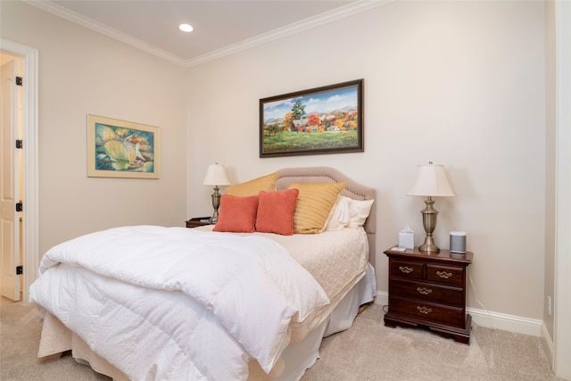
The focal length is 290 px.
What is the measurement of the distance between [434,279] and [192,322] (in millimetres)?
1802

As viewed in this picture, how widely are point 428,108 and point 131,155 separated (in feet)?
11.1

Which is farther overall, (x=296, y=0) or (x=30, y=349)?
(x=296, y=0)

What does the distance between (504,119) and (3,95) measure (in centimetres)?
470

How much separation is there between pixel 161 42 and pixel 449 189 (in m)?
3.69

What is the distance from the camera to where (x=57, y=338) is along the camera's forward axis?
179 cm

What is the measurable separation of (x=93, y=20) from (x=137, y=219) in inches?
90.5

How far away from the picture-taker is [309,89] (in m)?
3.25

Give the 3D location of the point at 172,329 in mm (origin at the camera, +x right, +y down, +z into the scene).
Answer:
(-467, 575, 1216)

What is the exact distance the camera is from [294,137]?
11.0 ft

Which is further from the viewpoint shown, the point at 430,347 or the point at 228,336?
the point at 430,347

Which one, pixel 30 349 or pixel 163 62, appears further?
pixel 163 62

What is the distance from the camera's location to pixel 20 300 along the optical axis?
2869mm

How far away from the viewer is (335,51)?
312cm

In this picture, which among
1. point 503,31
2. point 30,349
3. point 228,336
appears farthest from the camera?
point 503,31

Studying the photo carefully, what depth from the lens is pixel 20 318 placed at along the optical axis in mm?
2469

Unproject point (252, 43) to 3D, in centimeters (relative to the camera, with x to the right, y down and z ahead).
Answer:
(-41, -183, 366)

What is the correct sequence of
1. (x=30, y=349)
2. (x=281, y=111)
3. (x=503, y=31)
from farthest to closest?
(x=281, y=111)
(x=503, y=31)
(x=30, y=349)

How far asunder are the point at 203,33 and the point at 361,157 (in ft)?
7.80

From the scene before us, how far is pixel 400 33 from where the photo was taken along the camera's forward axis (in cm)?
276

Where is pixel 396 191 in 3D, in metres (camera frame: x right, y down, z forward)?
(1.05, 0.01, 2.77)

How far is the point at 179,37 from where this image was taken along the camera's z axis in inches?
142

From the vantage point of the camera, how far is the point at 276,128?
11.5 feet
